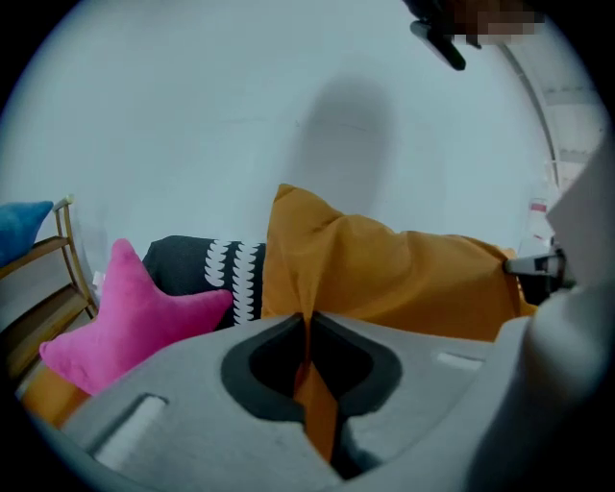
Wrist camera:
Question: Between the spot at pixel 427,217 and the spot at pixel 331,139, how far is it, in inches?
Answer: ~14.1 inches.

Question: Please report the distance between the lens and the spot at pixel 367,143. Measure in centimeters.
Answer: ~29.6 centimeters.

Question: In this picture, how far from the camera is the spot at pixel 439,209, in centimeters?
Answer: ~36.1 centimeters.

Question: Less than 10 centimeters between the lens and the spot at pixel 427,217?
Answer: No.

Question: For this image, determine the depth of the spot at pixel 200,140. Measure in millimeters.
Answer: ~257 millimeters.

